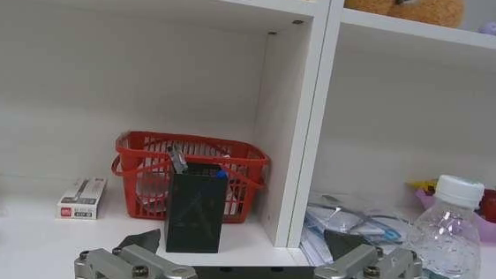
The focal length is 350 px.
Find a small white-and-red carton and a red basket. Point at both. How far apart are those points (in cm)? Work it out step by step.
Small white-and-red carton: at (83, 199), depth ≈ 54.0 cm
Red basket: at (139, 154), depth ≈ 50.3 cm
Gap in the image plane ≈ 11.8 cm
Depth gap = 54.0 − 50.3 = 3.7 cm
Total distance = √(gap in the image plane² + depth gap²) = √(11.8² + 3.7²) = 12.4 cm
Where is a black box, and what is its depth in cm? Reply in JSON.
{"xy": [192, 208], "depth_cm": 45.1}
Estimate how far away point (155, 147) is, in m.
0.679
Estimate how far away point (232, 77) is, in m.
0.682
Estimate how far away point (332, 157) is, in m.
0.753
